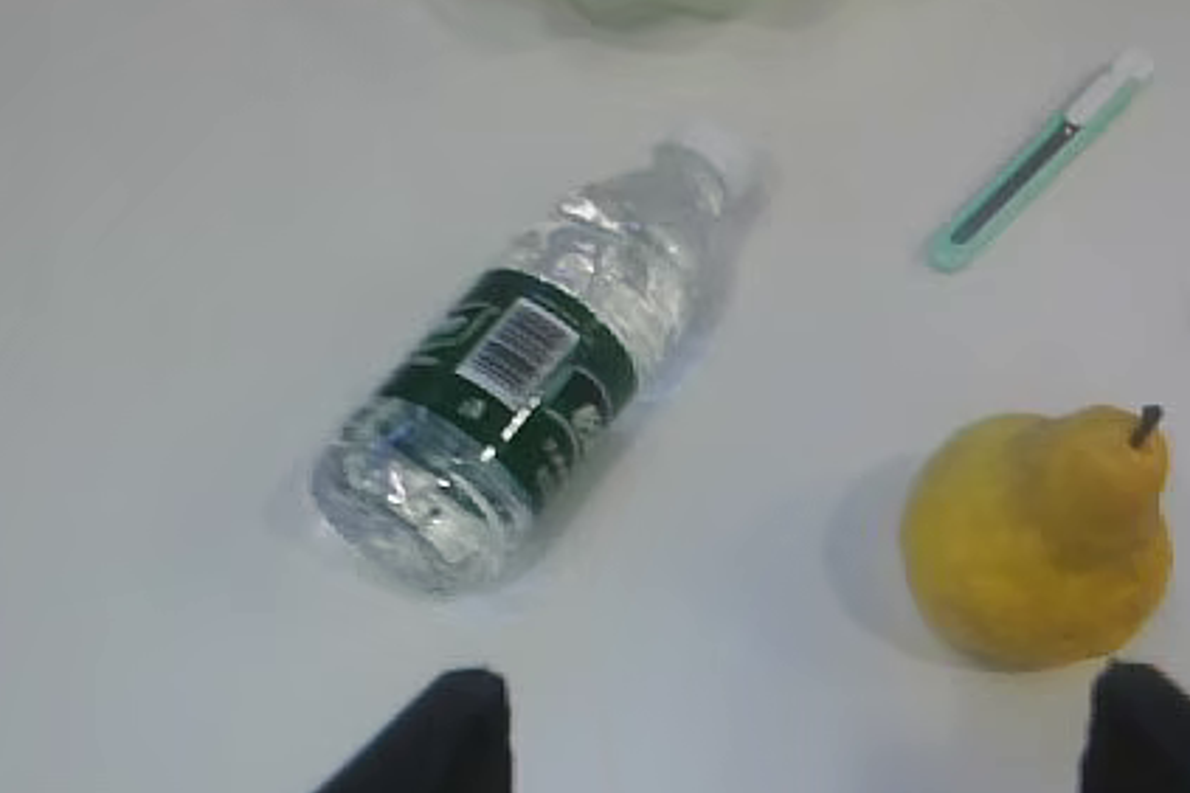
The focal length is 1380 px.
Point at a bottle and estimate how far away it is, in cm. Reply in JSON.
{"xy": [443, 473], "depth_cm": 37.6}
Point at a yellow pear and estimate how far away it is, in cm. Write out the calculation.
Position in the image: (1036, 544)
Edge pixels: (901, 545), (1165, 534)
Size in the image = sqrt((1165 - 901)**2 + (545 - 534)**2) = 264 px
Physical size ~ 7.1 cm
Distance from the camera = focal length * physical size / size in the image = 1380 * 7.1 / 264 = 37.1 cm
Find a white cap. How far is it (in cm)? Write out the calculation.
Position in the image: (718, 144)
Edge pixels: (692, 125), (758, 187)
Size in the image = sqrt((758 - 692)**2 + (187 - 125)**2) = 91 px
Physical size ~ 3.1 cm
Distance from the camera = focal length * physical size / size in the image = 1380 * 3.1 / 91 = 47.0 cm
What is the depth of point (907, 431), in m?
0.447
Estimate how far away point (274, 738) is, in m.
0.391
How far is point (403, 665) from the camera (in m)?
0.403
